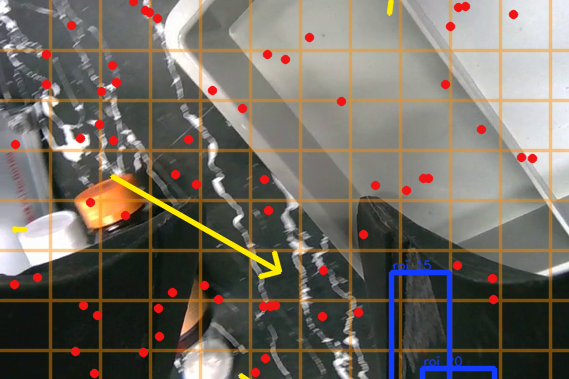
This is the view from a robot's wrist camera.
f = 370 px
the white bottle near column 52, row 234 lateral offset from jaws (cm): left: 13
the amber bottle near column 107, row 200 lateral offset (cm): left: 9
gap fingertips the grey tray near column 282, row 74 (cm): 5
